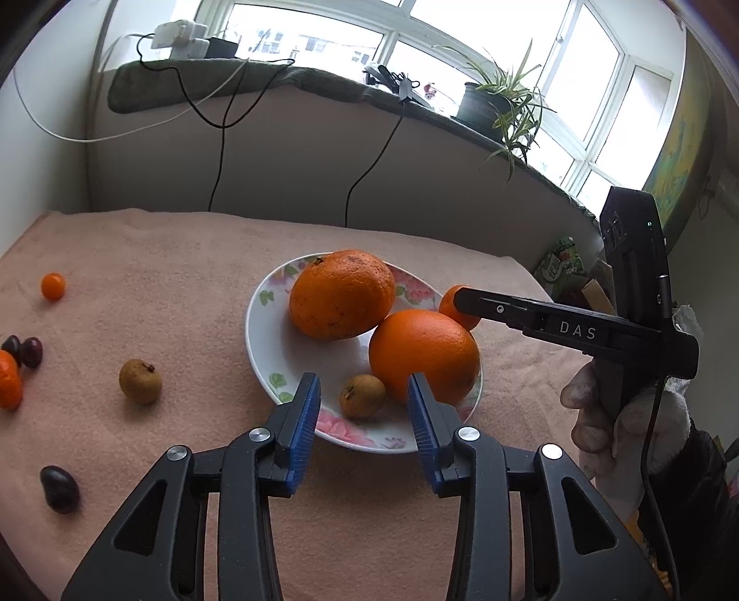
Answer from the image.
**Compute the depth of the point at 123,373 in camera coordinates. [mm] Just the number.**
120

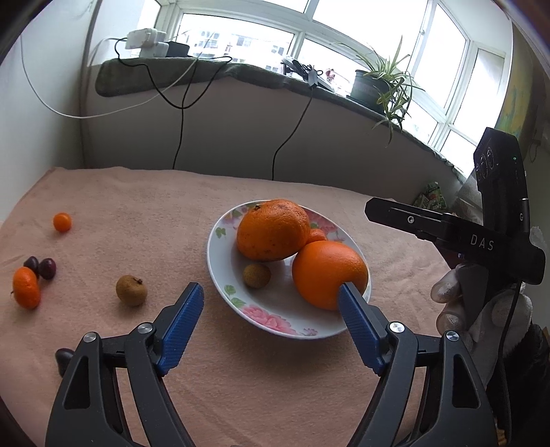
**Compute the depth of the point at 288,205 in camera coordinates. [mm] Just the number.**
201

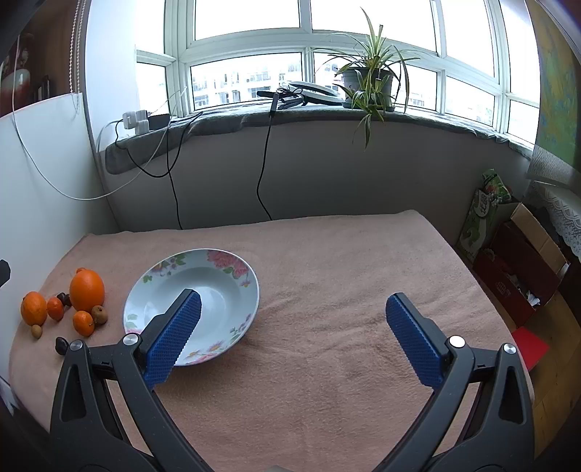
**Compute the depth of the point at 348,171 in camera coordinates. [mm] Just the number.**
514

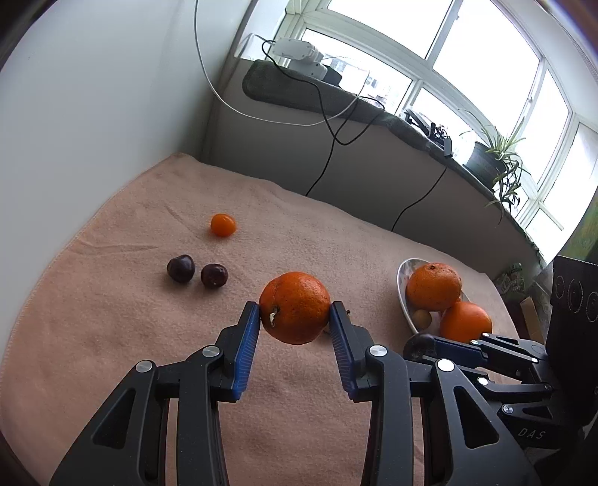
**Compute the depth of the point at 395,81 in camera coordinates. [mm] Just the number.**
924

